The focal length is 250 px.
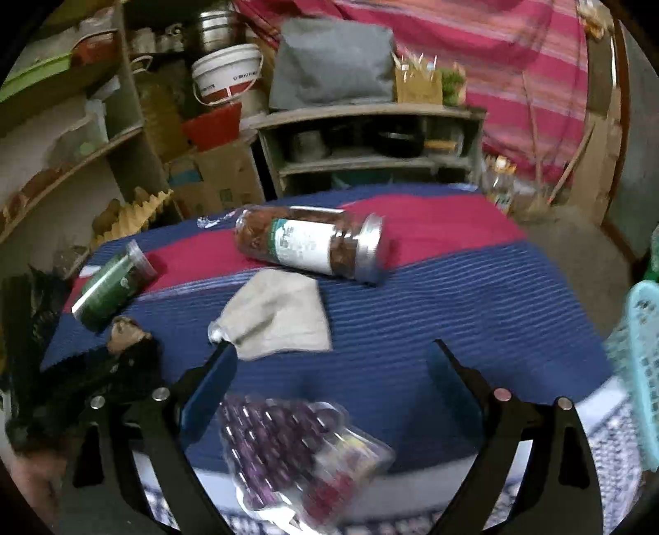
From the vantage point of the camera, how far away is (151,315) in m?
0.230

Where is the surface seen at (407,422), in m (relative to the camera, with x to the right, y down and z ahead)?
(0.048, 0.093, 0.131)

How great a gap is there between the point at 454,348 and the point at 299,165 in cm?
86.7

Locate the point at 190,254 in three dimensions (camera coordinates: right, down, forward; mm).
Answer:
(-180, -20, 291)

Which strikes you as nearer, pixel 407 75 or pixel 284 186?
pixel 407 75

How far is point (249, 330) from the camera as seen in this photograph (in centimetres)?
18.4

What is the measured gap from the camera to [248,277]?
0.815 ft

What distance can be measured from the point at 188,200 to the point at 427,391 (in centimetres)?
90.6

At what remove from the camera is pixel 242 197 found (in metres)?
0.758

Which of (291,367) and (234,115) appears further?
(234,115)

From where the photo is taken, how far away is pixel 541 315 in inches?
6.11

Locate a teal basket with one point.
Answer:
(643,371)

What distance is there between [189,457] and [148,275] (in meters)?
0.229

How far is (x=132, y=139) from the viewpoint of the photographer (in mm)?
581

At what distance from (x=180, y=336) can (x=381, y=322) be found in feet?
0.603

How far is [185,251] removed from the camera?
29.7 cm

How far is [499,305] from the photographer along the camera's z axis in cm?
17.3

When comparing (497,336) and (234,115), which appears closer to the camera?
(497,336)
